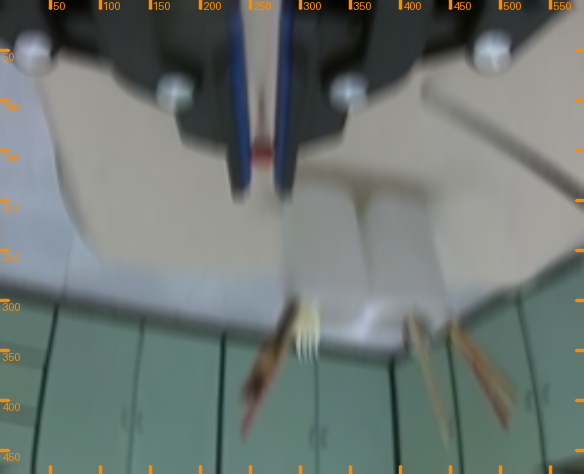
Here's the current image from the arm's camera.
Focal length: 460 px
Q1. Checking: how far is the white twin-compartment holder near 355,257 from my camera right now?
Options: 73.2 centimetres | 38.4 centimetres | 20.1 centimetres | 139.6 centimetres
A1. 38.4 centimetres

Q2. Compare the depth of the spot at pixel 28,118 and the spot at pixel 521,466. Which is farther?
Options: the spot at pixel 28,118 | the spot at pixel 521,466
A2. the spot at pixel 521,466

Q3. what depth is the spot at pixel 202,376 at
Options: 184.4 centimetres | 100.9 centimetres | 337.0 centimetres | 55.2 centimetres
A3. 184.4 centimetres

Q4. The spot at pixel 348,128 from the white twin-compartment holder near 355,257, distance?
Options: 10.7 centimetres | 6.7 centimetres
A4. 10.7 centimetres

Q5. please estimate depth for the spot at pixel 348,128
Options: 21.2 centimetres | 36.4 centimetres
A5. 36.4 centimetres

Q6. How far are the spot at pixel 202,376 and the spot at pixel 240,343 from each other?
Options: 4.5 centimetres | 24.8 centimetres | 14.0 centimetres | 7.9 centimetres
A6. 24.8 centimetres

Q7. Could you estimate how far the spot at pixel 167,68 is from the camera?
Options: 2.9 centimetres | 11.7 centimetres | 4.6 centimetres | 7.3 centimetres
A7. 7.3 centimetres

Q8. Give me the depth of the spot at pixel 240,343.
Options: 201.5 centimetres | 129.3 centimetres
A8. 201.5 centimetres

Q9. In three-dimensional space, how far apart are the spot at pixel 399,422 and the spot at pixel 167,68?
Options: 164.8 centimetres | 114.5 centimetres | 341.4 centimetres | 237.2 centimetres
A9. 237.2 centimetres

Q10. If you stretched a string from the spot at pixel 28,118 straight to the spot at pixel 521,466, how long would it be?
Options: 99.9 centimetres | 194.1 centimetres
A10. 194.1 centimetres

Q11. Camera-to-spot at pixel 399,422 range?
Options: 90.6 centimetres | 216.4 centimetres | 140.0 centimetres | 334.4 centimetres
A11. 216.4 centimetres

